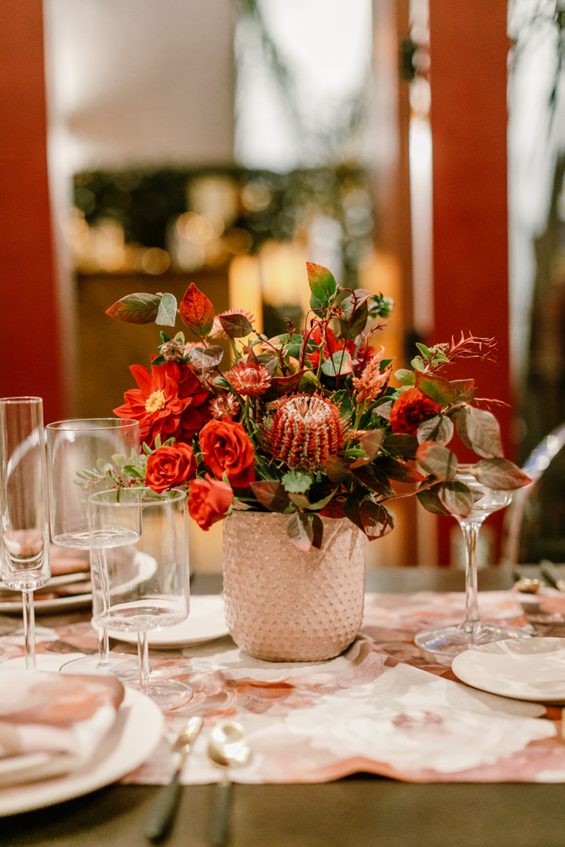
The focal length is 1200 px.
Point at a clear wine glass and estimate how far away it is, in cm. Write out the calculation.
Pixel: (73, 502)
Endpoints: (84, 420), (94, 672)
Size in the image = sqrt((94 - 84)^2 + (672 - 420)^2) = 252 px
True size: about 24.5 cm
Depth = focal length * true size / size in the image = 1200 * 24.5 / 252 = 116.7 cm
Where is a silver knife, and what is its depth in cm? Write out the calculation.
Pixel: (173, 786)
Endpoints: (152, 840), (195, 715)
Size in the image = sqrt((195 - 152)^2 + (840 - 715)^2) = 132 px
True size: about 10.0 cm
Depth = focal length * true size / size in the image = 1200 * 10.0 / 132 = 90.9 cm
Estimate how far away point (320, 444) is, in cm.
109.7
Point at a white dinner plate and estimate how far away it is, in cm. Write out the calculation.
Pixel: (189, 627)
Endpoints: (94, 627), (223, 615)
Size in the image = sqrt((223 - 94)^2 + (627 - 615)^2) = 130 px
True size: about 13.6 cm
Depth = focal length * true size / size in the image = 1200 * 13.6 / 130 = 125.5 cm
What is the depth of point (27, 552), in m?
1.118
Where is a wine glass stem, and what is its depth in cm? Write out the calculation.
Pixel: (104, 607)
Endpoints: (102, 548), (105, 666)
Size in the image = sqrt((105 - 102)^2 + (666 - 548)^2) = 118 px
True size: about 11.5 cm
Depth = focal length * true size / size in the image = 1200 * 11.5 / 118 = 116.9 cm
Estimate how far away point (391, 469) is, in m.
1.116
